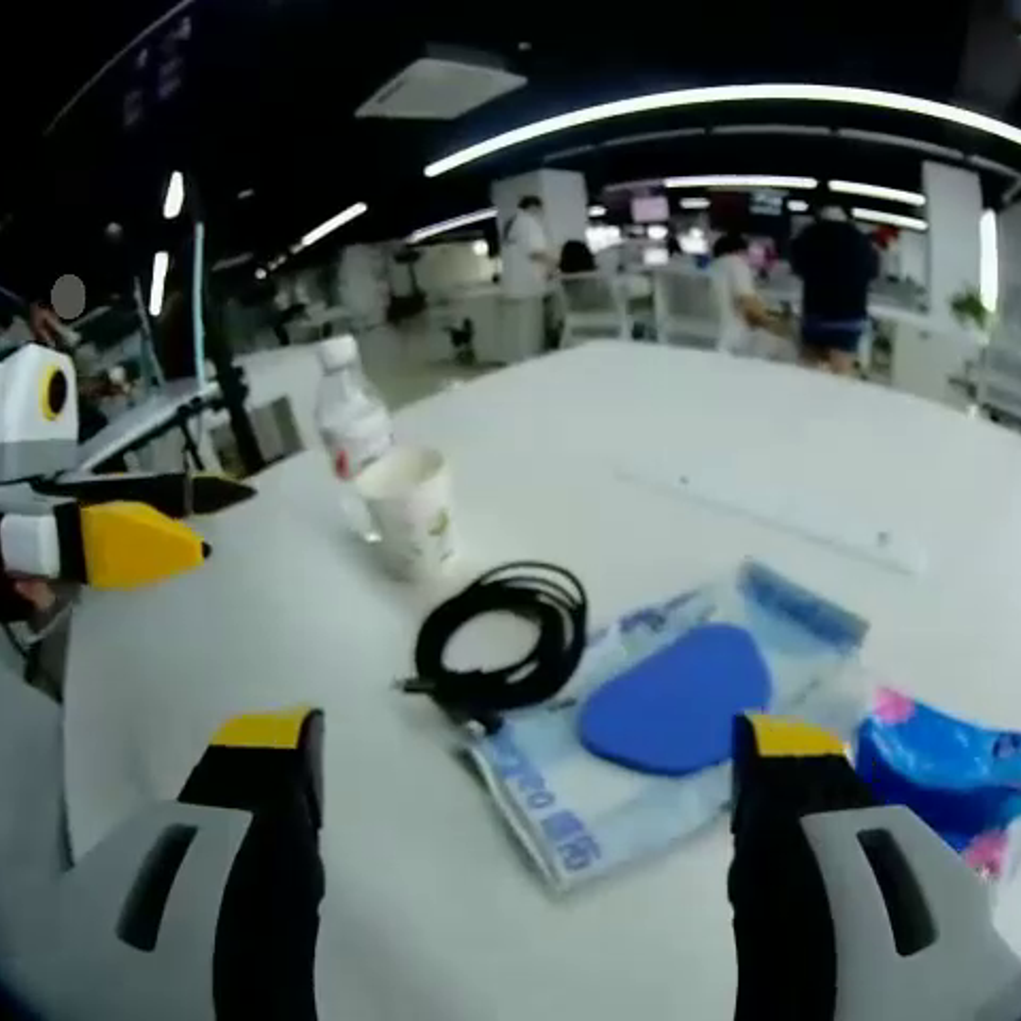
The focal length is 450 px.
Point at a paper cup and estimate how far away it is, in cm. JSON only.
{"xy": [405, 520], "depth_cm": 29.5}
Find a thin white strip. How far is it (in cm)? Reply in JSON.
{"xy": [349, 213], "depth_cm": 440.2}
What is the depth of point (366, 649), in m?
0.275
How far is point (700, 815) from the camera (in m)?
0.148
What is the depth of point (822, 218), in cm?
155.0
